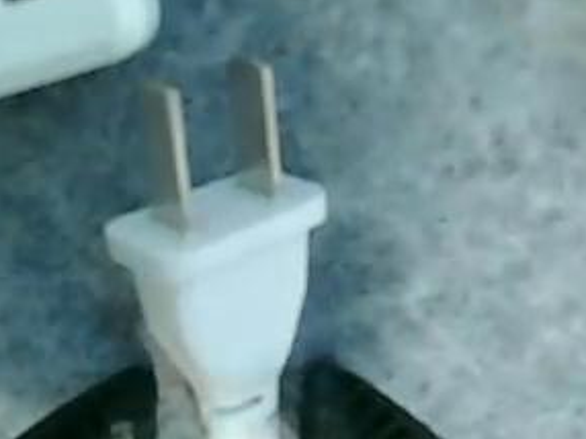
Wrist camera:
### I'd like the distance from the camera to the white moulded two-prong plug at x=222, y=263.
10.4 cm

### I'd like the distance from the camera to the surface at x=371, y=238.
12.8 cm

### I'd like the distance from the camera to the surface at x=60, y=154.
12.0 cm

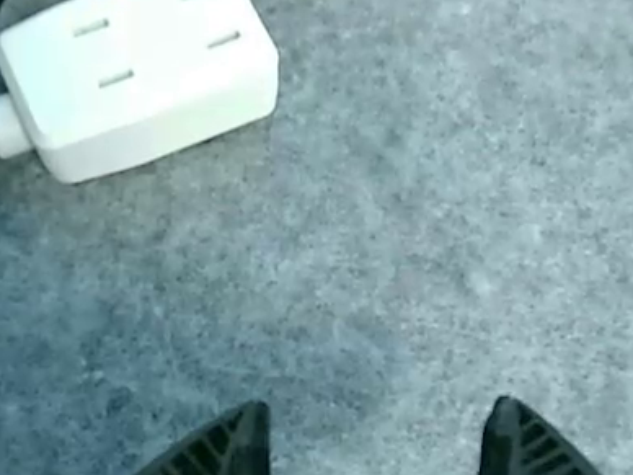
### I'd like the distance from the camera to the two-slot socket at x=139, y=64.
14.1 cm

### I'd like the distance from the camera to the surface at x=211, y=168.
15.9 cm

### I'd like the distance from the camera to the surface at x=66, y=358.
14.2 cm

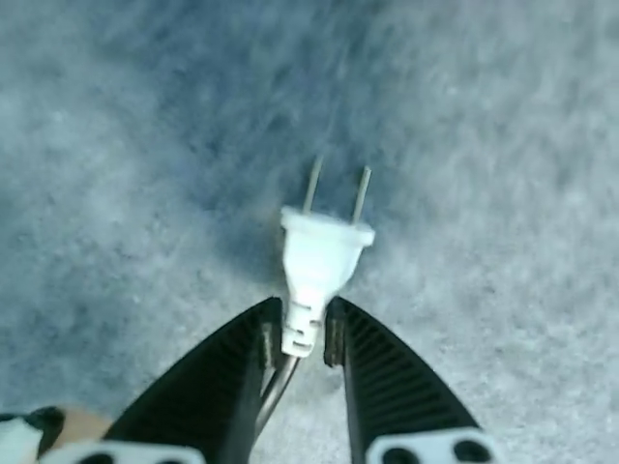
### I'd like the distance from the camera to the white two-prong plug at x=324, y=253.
12.0 cm

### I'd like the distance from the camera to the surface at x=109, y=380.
15.4 cm

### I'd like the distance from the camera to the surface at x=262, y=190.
13.2 cm

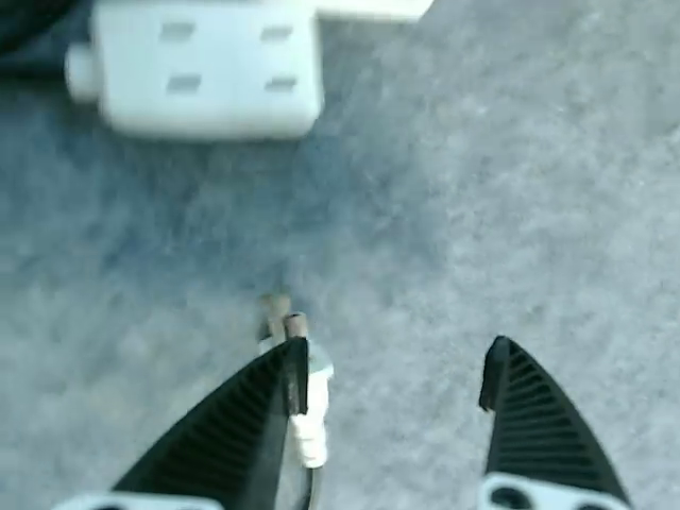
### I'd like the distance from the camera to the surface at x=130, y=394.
13.6 cm

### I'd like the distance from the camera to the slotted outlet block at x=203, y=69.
10.9 cm

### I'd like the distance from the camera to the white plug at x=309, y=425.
14.7 cm

